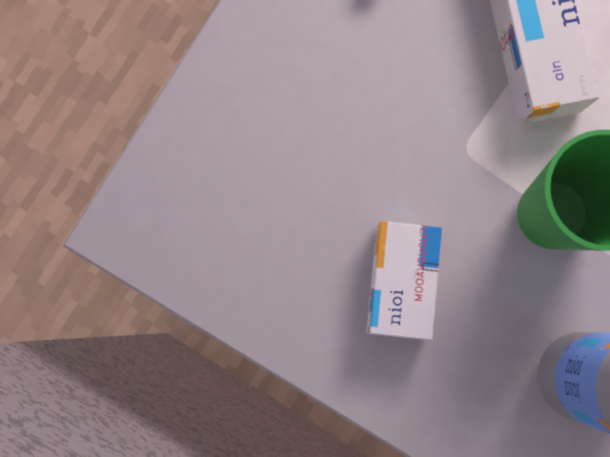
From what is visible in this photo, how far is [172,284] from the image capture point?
576 millimetres

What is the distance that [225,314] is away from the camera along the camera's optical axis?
1.882 ft

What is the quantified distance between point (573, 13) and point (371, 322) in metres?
0.245

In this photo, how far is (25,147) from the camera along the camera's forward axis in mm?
1367

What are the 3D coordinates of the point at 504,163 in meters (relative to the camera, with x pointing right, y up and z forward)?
(0.139, 0.046, 0.585)

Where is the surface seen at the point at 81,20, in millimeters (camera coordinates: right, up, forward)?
(-371, 346, 1391)

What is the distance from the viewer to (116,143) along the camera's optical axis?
1367mm

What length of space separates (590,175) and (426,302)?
5.32 inches

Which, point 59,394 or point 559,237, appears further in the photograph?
point 59,394

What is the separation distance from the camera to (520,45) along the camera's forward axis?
0.554 meters

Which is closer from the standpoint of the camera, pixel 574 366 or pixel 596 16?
pixel 574 366

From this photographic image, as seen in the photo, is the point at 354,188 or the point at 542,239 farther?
the point at 354,188

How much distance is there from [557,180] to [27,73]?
104.8 centimetres

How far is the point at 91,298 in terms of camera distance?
4.392 feet

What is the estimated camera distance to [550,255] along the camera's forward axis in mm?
578

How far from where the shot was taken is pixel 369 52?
595mm

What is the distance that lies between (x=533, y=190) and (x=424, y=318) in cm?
10.6

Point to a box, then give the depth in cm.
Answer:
(404, 280), 54.4 cm
